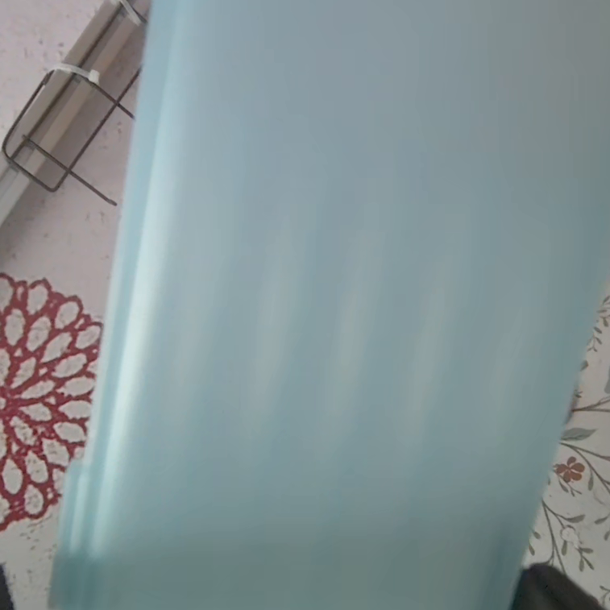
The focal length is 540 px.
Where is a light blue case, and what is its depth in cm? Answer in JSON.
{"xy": [412, 40], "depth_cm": 7.6}
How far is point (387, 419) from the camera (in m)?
0.088
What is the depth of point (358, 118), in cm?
7.8
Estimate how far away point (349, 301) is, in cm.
8.3
